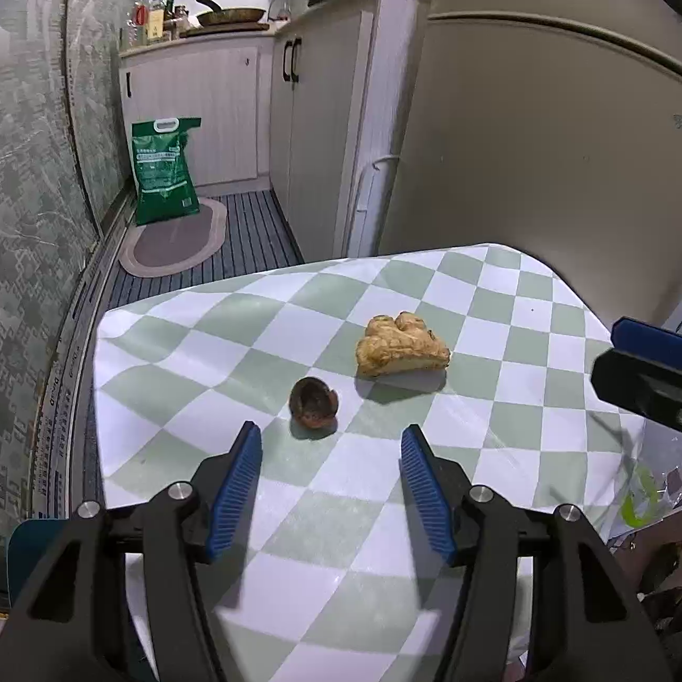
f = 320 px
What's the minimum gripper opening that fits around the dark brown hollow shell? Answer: 2.0cm
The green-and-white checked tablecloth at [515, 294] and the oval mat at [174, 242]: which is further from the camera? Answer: the oval mat
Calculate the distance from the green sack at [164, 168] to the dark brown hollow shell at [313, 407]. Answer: 122.1cm
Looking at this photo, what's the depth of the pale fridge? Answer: 16.7cm
